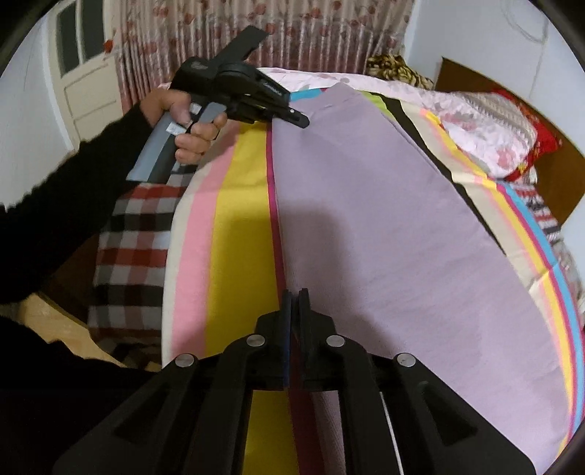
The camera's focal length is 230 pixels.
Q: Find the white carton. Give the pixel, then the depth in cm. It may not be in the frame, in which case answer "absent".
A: absent
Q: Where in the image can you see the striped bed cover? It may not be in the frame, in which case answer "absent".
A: column 238, row 205
